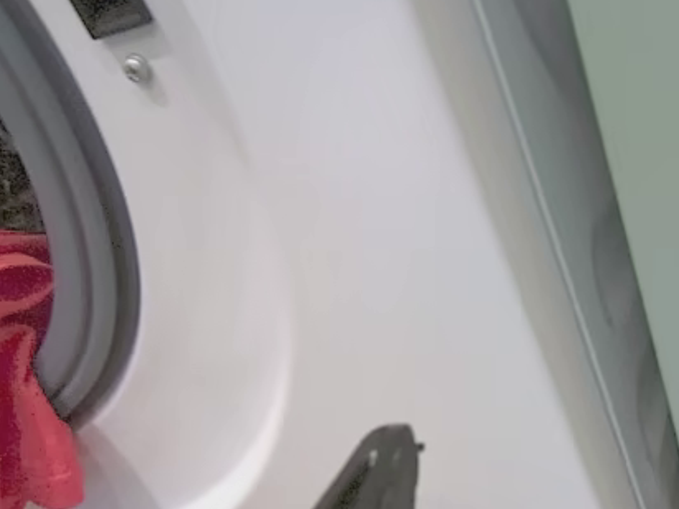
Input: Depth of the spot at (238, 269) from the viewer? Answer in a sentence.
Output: The camera sees the spot at (238, 269) at a depth of 328 millimeters.
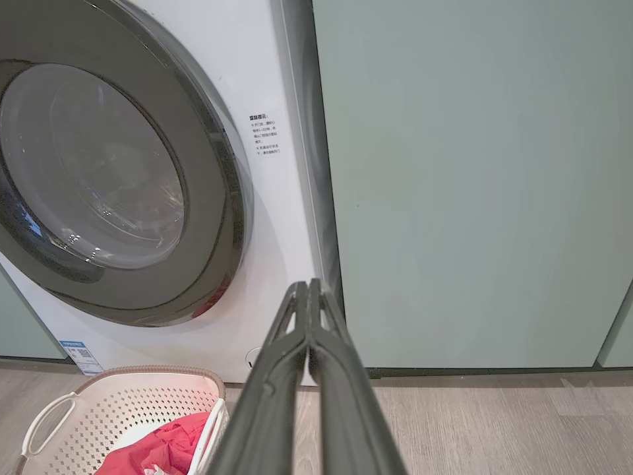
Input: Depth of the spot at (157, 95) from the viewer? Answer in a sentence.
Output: The camera sees the spot at (157, 95) at a depth of 354 millimeters.
